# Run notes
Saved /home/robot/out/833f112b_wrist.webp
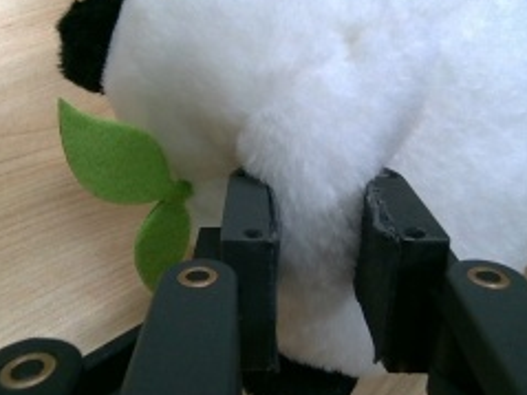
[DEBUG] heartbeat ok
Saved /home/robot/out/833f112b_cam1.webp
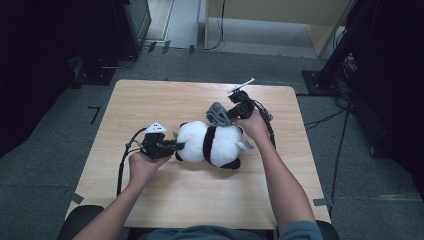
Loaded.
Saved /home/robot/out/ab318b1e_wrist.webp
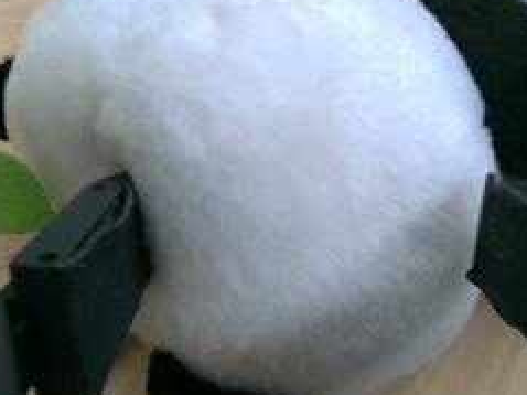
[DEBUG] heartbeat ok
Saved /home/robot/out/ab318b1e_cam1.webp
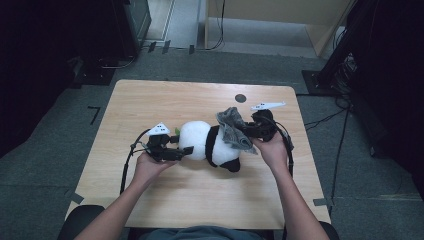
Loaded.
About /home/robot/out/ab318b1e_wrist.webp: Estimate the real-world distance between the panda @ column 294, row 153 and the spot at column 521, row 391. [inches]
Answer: ~6.5 inches
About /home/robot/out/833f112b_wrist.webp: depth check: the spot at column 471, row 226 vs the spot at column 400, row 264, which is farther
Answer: the spot at column 471, row 226
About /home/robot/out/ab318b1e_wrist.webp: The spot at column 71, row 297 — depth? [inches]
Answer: ~2.4 inches
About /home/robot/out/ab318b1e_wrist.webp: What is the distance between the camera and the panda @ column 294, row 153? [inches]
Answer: ~3.5 inches
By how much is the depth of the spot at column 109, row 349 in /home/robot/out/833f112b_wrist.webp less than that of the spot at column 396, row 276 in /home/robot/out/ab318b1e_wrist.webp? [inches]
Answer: 0.9 inches
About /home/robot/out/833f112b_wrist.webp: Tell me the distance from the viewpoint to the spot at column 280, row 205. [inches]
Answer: ~3.8 inches
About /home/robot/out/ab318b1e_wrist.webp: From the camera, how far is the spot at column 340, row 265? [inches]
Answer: ~3.5 inches
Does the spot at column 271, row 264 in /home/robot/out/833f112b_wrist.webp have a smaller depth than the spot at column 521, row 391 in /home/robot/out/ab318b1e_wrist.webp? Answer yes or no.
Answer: yes
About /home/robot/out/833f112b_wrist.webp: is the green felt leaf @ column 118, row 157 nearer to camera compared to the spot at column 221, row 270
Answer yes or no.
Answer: no
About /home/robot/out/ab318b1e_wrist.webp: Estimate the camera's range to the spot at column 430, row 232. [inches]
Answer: ~3.6 inches
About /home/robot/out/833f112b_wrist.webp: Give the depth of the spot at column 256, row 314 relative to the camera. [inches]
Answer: ~3.1 inches
